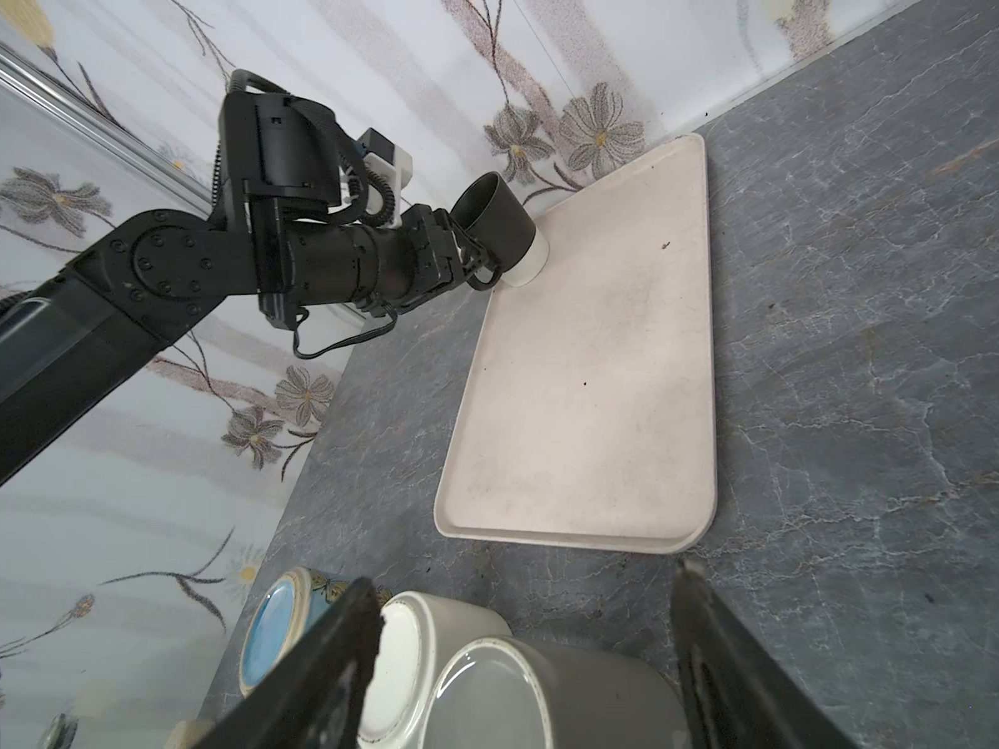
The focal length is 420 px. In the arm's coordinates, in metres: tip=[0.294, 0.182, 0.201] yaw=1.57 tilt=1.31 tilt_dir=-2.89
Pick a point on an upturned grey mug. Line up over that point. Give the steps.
Upturned grey mug: at (529, 700)
Spot straight below the gripper: (788, 689)
Offset right in the picture ~ -0.062 m
Offset up in the picture ~ -0.007 m
Picture right, in the arm's axes = (cos(yaw), sin(yaw)) = (cos(1.57), sin(1.57)) = (0.001, 1.000)
Picture up, in the arm's axes = (-sin(yaw), cos(yaw)) = (-1.000, 0.001)
Move = offset right * picture right + offset up * picture up = -0.062 * (0.001, 1.000) + (-0.007) * (-1.000, 0.001) = (0.007, -0.062) m
New position = tip + move = (0.294, 0.182) + (0.007, -0.062) = (0.301, 0.120) m
Distance to move = sqrt(0.007**2 + (-0.062)**2) = 0.062 m
Lined up already (within 0.02 m)? 0.062 >= 0.02, so no
